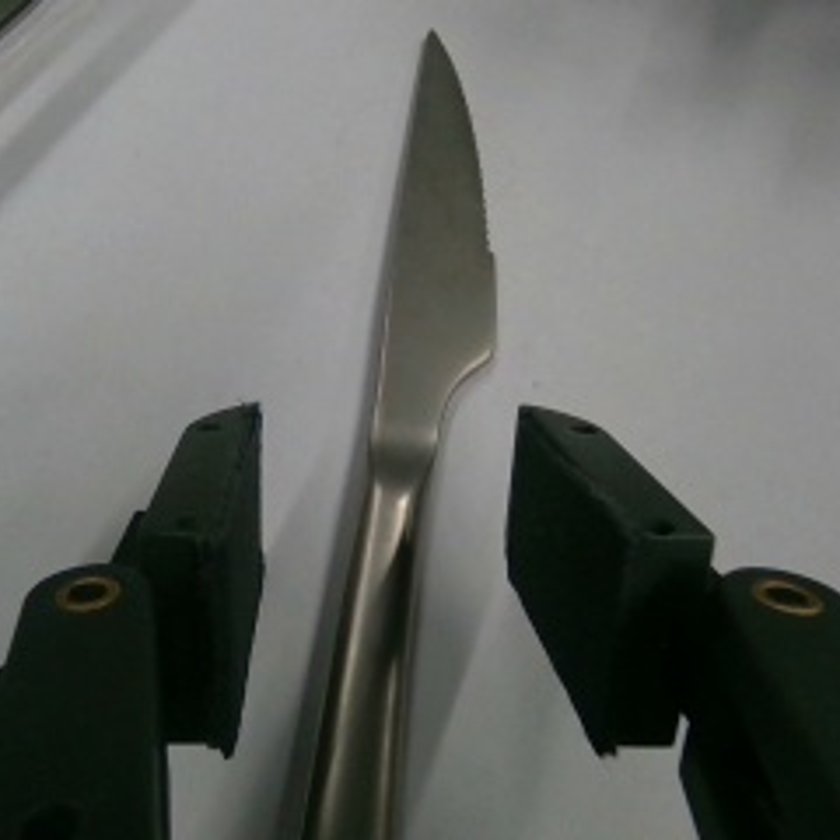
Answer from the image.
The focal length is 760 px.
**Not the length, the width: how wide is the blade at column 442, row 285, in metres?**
0.020 m

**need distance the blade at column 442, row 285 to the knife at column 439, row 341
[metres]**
0.013 m

